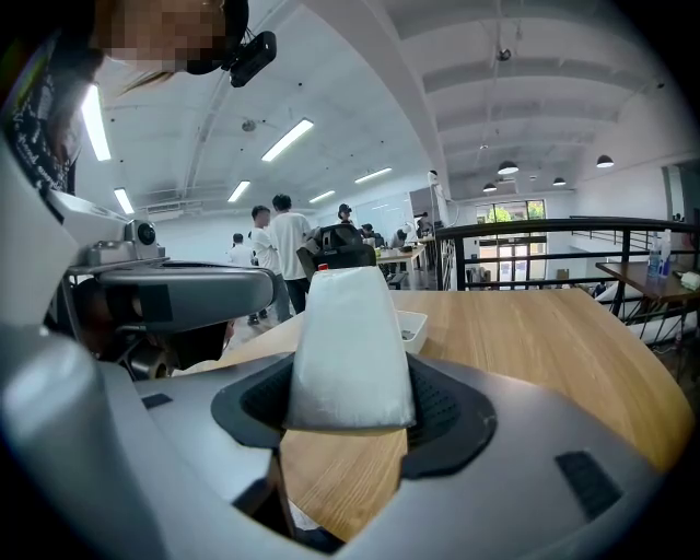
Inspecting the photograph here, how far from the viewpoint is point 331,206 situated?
237.80 inches

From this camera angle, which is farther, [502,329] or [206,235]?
[206,235]

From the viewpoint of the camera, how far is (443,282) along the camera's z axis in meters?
1.194

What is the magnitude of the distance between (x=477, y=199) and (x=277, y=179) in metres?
6.855

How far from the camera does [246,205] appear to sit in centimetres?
482.3

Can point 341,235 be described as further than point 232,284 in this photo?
Yes

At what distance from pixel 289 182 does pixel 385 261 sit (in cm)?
502.9

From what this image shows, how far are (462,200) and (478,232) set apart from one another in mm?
5641

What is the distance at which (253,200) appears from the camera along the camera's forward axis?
4925 millimetres

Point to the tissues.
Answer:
[347, 349]

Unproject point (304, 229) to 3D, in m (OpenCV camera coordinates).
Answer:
(-0.431, -0.412, 1.437)

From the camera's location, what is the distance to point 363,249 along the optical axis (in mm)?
975

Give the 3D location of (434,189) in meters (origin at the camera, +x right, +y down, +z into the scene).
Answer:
(0.634, -0.653, 1.114)

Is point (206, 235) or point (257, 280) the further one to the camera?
point (206, 235)

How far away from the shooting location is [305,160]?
4.075 metres

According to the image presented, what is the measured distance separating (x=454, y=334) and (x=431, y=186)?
1067 mm

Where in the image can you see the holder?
[413,327]

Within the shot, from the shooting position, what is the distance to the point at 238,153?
2.905 m

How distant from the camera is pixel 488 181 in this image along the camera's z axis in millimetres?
4273
